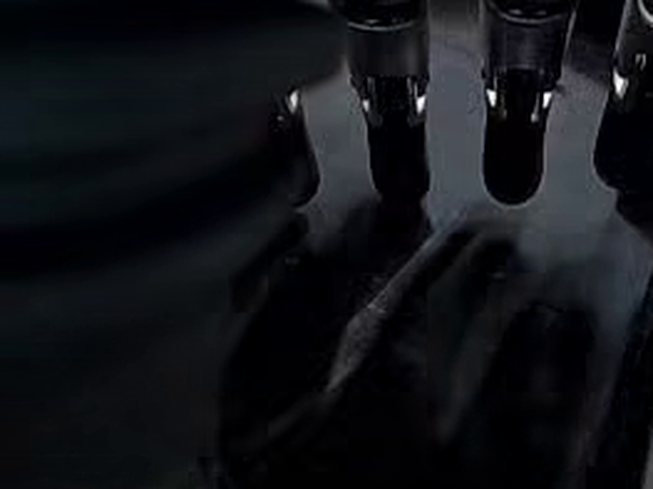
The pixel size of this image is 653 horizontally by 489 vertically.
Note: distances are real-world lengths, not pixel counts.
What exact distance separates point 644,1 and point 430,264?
61 mm

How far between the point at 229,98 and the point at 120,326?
18 mm

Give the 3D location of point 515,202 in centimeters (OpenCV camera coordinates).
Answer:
(3.9, -0.9, 16.1)

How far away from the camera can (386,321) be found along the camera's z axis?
0.143 meters

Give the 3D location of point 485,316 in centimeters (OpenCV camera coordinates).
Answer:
(2.9, 1.3, 14.2)

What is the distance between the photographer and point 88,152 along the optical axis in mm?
53

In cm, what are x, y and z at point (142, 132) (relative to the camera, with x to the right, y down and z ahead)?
(-1.1, -0.7, 5.4)

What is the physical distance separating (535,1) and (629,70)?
0.025 m

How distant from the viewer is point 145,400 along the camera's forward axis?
0.215 ft

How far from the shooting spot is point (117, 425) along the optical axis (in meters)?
0.065

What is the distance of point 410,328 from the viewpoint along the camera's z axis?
142 mm

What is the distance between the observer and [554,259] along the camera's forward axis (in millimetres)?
150

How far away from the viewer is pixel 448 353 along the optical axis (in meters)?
0.137

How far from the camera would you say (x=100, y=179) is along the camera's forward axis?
0.056m

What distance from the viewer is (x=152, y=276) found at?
0.060 metres

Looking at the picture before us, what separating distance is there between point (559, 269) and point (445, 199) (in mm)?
30

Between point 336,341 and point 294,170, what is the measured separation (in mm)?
72
